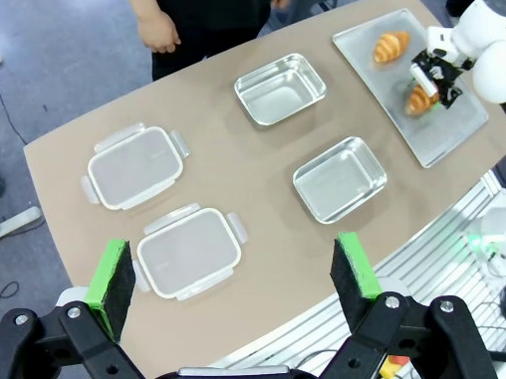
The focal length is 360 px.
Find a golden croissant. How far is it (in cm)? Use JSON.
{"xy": [393, 43], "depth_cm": 84.2}
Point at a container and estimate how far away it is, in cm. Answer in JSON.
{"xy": [340, 179], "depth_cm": 75.6}
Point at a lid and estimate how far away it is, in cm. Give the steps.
Location: (194, 249)
Edge pixels: (146, 274), (231, 231)
Size in the image = sqrt((231 - 146)^2 + (274 - 231)^2) = 95 px
Actual size: about 18.9 cm
Depth = focal length * actual size / size in the image = 360 * 18.9 / 95 = 71.6 cm
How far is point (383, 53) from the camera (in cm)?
84.7
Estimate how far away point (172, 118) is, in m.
0.785
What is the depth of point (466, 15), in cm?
58.1
